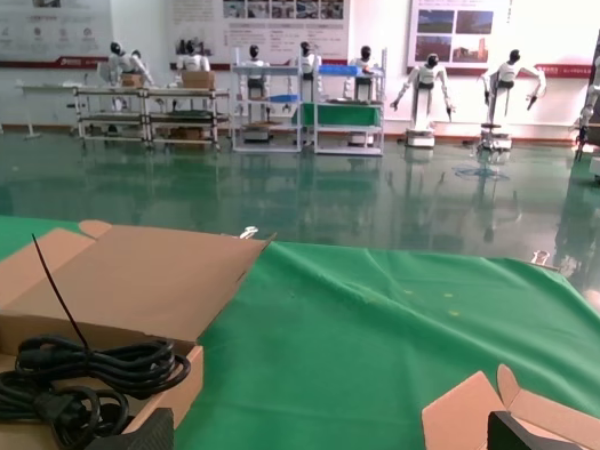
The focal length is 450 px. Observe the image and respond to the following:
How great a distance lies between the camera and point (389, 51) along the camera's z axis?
4.962 meters

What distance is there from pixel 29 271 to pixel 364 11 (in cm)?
508.4

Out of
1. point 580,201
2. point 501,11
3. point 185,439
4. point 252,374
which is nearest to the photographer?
point 185,439

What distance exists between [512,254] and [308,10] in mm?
3793

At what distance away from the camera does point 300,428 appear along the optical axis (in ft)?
1.296

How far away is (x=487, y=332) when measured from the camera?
21.47 inches

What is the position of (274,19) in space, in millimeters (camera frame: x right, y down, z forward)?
(-281, -2325, 5140)

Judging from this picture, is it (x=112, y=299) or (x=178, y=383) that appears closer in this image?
(x=178, y=383)

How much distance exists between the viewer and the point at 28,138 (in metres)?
5.471

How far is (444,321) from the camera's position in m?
0.571

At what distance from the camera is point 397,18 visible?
4.865m

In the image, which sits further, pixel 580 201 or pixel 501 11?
pixel 501 11

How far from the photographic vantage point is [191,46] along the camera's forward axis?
531.2 cm

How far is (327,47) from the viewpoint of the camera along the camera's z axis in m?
5.111

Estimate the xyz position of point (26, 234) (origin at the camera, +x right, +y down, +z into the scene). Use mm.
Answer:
(-498, 18, 829)

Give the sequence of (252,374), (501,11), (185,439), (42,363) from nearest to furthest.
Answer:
1. (185,439)
2. (42,363)
3. (252,374)
4. (501,11)

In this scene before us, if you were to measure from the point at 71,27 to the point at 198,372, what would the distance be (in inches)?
239.82

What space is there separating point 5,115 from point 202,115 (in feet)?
8.933

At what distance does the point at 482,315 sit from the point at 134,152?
4878mm

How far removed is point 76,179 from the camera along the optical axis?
3.847 meters

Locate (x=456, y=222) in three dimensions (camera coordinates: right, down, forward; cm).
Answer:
(104.9, -1.8, 296.3)

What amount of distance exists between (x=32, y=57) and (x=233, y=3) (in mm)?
2524

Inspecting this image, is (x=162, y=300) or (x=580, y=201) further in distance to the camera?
(x=580, y=201)
